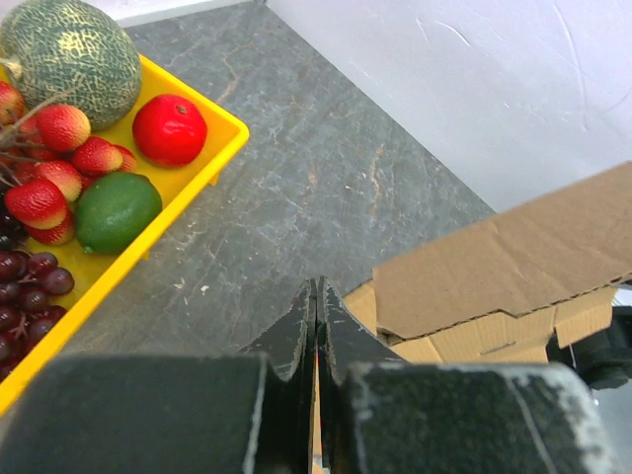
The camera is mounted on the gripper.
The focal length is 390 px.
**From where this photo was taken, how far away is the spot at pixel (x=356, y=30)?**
0.711 m

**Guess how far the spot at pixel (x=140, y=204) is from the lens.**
0.346 m

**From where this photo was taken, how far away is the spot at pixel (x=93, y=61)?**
0.343 m

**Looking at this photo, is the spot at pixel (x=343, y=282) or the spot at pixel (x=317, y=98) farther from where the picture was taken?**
The spot at pixel (x=317, y=98)

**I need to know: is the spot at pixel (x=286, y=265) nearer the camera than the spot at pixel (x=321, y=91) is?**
Yes

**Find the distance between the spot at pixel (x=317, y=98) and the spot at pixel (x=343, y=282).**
0.340 m

